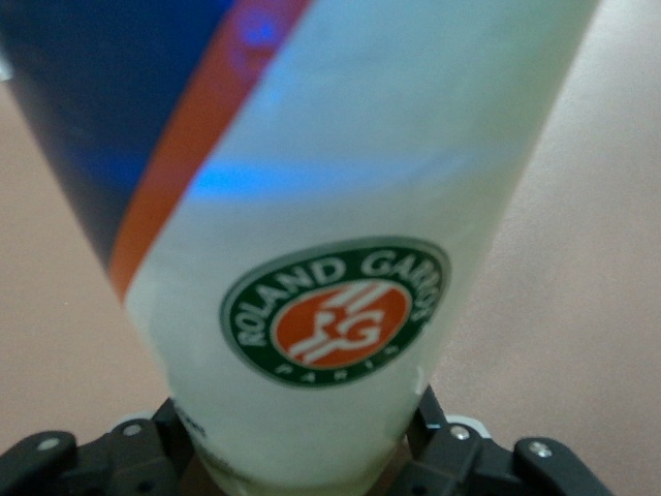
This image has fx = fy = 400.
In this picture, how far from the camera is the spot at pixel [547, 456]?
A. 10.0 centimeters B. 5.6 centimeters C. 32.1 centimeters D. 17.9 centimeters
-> A
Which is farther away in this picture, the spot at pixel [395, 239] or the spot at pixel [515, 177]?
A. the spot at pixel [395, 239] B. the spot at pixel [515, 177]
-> B
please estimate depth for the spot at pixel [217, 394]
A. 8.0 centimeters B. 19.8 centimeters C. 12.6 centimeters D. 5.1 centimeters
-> A
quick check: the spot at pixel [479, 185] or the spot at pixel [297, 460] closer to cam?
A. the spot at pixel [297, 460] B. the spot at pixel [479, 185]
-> A
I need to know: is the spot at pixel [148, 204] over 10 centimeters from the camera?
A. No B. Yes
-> A
